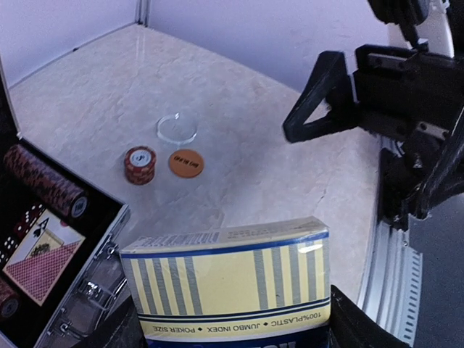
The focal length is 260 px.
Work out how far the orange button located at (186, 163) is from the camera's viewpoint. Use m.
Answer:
0.353 m
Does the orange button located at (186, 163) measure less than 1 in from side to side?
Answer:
no
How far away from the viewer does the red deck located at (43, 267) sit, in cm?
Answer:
20.0 cm
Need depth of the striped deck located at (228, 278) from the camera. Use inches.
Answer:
2.8 in
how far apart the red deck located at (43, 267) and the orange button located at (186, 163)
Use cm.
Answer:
22.9 cm
